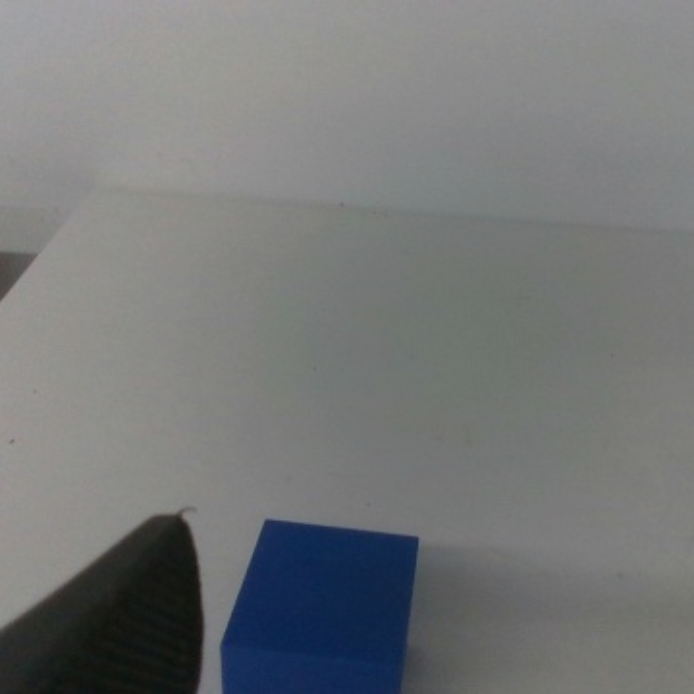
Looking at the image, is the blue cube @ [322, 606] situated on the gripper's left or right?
Left.
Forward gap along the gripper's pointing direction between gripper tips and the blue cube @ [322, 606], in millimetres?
111mm.
